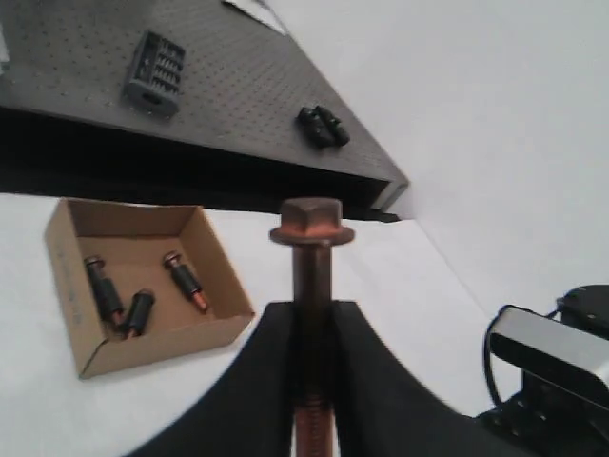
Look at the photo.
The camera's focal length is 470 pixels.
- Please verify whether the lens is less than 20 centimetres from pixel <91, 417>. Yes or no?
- no
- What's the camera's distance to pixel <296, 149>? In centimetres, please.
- 76.2 centimetres
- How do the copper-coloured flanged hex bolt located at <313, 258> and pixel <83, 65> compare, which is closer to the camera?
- the copper-coloured flanged hex bolt located at <313, 258>
